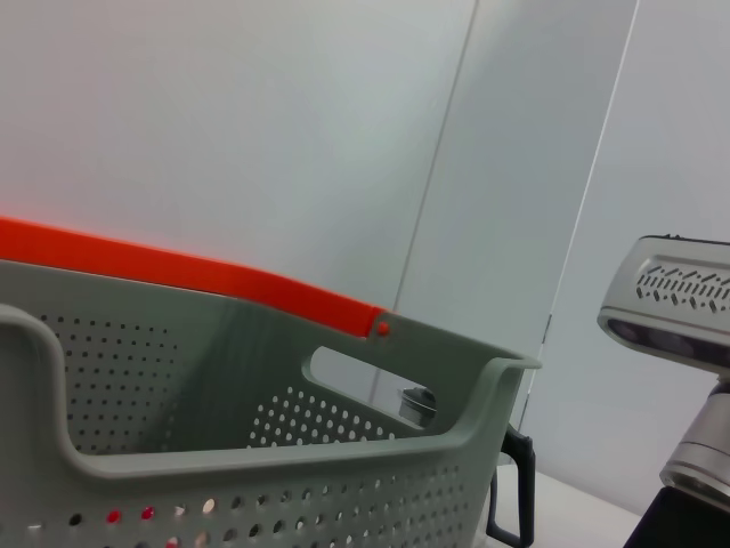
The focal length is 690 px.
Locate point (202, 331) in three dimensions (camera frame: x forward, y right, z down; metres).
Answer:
(0.493, -0.110, 0.037)

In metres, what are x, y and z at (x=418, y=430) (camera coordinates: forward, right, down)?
(0.423, 0.036, 0.093)

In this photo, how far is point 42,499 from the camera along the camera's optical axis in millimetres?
170

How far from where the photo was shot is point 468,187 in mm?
722

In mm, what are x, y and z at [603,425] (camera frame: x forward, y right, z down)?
(916, 321, 192)

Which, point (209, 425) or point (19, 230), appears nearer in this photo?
point (19, 230)

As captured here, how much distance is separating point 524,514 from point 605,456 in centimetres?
37.7

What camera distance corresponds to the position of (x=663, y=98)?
0.914 m

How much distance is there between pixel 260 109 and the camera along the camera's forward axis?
1.654ft

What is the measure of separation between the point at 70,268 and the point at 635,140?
763 millimetres

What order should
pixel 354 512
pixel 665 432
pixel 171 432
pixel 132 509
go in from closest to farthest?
pixel 132 509, pixel 354 512, pixel 171 432, pixel 665 432

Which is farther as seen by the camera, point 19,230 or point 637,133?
point 637,133

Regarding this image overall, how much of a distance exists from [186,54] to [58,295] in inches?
6.81

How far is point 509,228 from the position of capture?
2.668 feet

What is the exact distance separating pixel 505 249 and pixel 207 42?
18.40 inches

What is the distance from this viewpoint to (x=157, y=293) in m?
0.465

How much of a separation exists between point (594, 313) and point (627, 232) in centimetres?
11.5

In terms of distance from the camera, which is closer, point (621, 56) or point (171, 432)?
point (171, 432)

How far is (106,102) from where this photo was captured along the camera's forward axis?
42.2 centimetres

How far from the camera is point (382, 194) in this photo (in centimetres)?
62.3

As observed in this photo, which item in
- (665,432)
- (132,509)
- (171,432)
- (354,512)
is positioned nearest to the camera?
(132,509)

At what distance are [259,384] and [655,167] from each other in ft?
2.145

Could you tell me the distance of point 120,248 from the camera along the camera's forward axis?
44.3 cm
